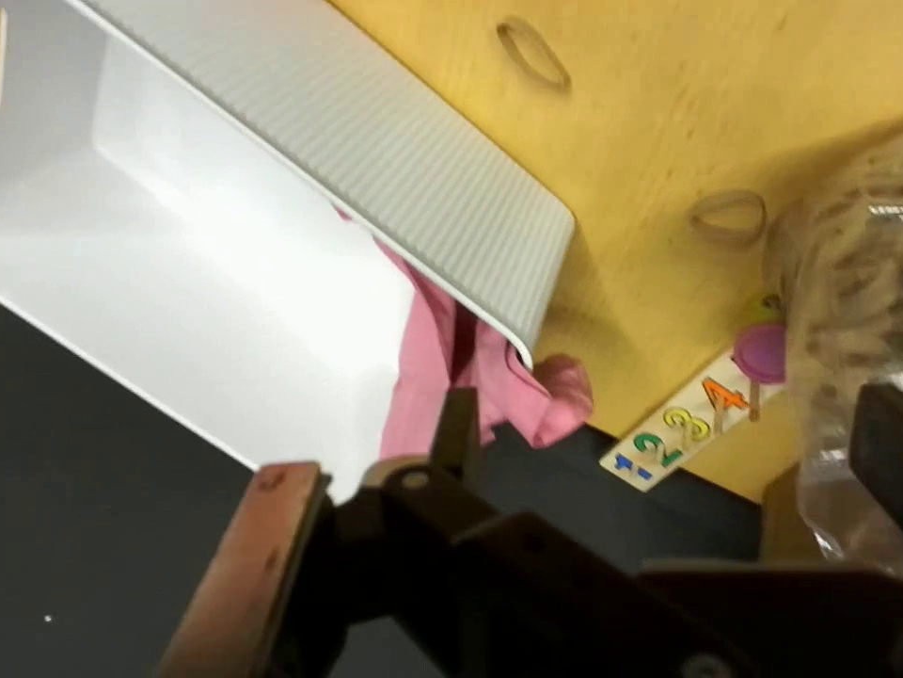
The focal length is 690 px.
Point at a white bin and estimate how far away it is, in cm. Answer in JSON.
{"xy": [148, 180], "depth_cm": 60.7}
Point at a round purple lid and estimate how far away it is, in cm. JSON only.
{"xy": [758, 354], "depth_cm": 48.0}
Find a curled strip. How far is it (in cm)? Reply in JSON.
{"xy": [515, 31], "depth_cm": 44.0}
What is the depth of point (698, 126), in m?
0.442
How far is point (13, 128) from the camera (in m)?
0.511
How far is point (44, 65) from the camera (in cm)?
50.5
